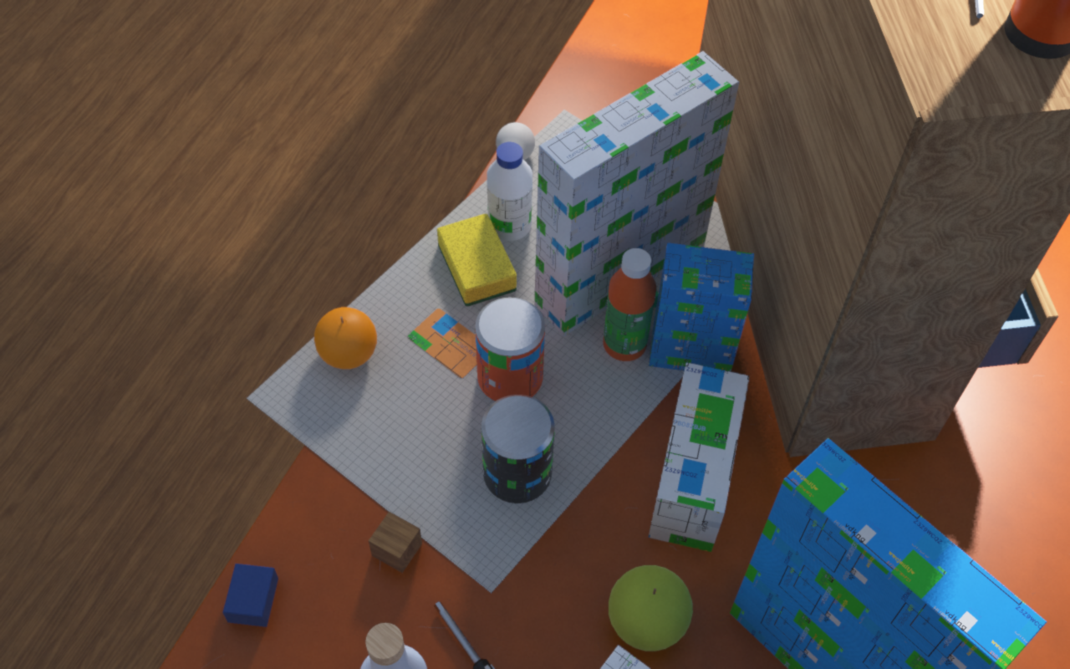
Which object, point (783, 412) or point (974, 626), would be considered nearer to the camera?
point (974, 626)

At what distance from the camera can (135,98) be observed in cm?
269.0

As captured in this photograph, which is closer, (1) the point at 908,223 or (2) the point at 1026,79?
(2) the point at 1026,79

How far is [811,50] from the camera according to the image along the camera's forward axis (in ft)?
3.784

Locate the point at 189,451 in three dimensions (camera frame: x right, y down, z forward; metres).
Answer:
(-0.612, 0.208, 2.232)

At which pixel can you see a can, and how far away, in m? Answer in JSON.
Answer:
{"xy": [517, 448], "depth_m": 1.250}

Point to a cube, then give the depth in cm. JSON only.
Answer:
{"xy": [395, 542], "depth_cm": 127.2}

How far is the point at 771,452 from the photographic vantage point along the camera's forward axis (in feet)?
4.519

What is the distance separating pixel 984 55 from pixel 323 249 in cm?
169.3

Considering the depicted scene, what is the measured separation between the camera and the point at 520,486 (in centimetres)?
129.8

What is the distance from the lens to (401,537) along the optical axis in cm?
127.5

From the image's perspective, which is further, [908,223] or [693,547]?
[693,547]

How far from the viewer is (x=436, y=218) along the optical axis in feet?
8.288

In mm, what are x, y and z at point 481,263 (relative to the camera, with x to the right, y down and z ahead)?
(-62, -82, 1467)

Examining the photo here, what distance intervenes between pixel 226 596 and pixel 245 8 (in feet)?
6.277

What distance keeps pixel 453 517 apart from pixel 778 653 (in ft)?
1.176

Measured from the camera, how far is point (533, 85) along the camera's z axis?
107.46 inches

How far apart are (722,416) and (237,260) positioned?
142.1cm

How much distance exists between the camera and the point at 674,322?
135.3cm
